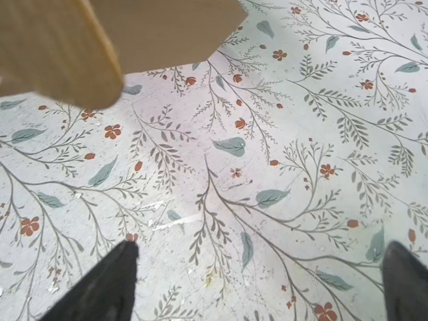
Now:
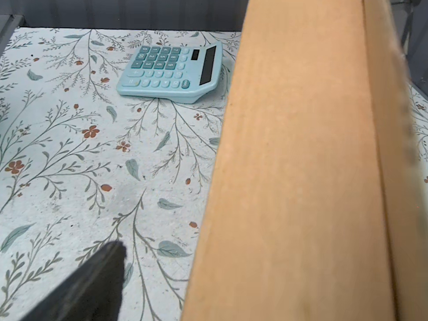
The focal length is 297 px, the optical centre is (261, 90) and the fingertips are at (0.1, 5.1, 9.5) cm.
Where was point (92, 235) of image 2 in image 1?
out of view
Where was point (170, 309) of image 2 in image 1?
[37, 173]
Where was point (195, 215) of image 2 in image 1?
[42, 100]
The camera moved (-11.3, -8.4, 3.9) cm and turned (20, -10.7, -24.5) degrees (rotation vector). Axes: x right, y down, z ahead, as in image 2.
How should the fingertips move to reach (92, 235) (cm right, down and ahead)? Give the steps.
In image 1: out of view, so can't triangulate
Estimated depth ~ 27.7 cm
Right of the camera ~ -15.8 cm
Down from the camera ~ 12.6 cm
From the fingertips = (right, down, depth) - fingertips = (-15.8, 12.6, 27.7) - (0.1, 5.1, 9.5) = (-15.9, 7.5, 18.2) cm
Would the fingertips close on that exact spot? no
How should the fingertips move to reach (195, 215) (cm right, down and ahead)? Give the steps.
In image 1: (42, 100)
Lens distortion: small, but non-square pixels can throw off triangulation
Estimated depth ~ 31.2 cm
Right of the camera ~ -7.0 cm
Down from the camera ~ 12.3 cm
From the fingertips = (right, down, depth) - fingertips = (-7.0, 12.3, 31.2) - (0.1, 5.1, 9.5) = (-7.1, 7.2, 21.7) cm
Would the fingertips close on that exact spot? no
